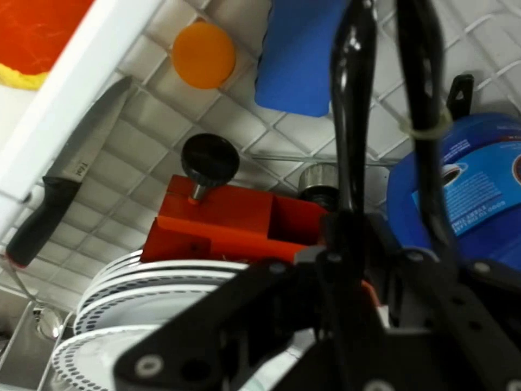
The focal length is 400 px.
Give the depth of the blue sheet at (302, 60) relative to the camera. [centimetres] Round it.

It's about 24 cm away.

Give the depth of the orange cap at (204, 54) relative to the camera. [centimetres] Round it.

It's about 25 cm away.

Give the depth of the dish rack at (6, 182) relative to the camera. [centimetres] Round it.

It's about 17 cm away.

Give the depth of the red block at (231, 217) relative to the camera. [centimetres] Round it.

It's about 29 cm away.

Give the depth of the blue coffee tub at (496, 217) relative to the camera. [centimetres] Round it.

It's about 22 cm away.

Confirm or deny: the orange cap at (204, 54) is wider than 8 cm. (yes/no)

no

